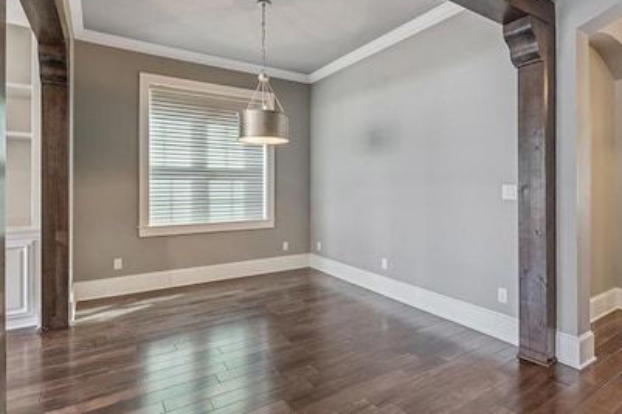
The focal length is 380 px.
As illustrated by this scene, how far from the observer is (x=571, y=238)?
2510mm

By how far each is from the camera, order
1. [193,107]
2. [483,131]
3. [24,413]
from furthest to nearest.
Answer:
[193,107], [483,131], [24,413]

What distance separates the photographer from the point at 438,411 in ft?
7.01

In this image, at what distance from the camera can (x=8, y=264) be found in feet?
11.0

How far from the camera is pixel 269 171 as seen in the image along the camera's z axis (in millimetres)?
5274

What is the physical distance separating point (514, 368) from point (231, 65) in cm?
439

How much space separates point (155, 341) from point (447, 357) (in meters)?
2.24

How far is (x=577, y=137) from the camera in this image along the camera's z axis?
8.09 feet

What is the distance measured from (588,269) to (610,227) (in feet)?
4.85

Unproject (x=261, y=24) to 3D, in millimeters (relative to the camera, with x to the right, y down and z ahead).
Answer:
(-482, -1832, 3657)

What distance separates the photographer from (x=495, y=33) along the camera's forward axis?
2.94 m

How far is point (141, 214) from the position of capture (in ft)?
14.5

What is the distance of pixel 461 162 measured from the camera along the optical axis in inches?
132

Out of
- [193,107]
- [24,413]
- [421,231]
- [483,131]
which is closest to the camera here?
[24,413]

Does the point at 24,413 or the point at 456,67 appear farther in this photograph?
the point at 456,67

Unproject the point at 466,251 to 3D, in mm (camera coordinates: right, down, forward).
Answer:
(1403, 388, 3366)

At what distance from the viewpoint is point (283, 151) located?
17.7 feet

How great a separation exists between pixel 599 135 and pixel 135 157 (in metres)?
4.90

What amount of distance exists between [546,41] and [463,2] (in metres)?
0.74

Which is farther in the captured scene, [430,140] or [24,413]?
[430,140]

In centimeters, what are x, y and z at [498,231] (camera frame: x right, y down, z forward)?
(156, 19, 309)

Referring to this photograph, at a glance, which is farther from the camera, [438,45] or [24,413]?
[438,45]

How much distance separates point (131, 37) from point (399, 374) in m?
4.24
